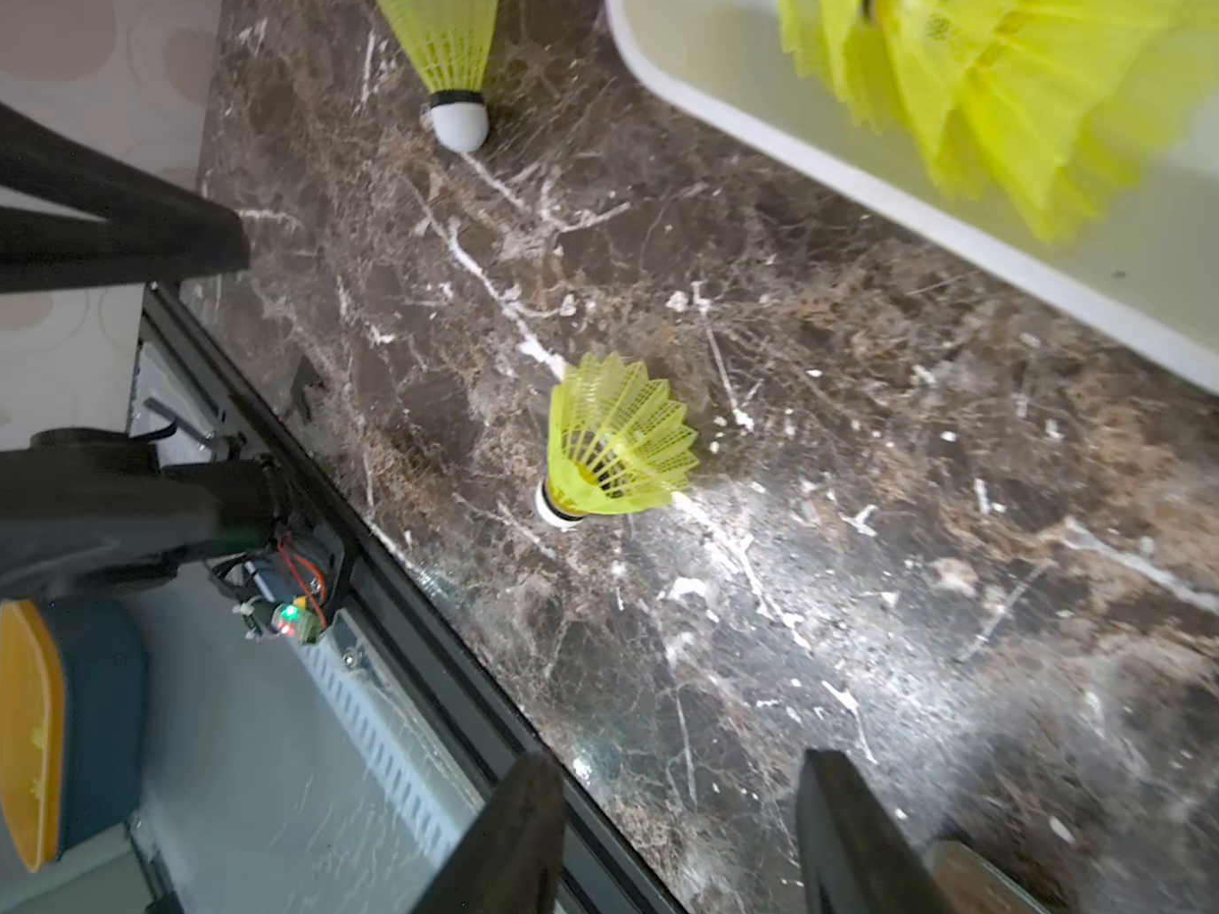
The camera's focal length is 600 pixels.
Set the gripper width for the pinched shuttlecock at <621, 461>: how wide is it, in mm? 62 mm
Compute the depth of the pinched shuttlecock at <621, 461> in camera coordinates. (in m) 0.248 m
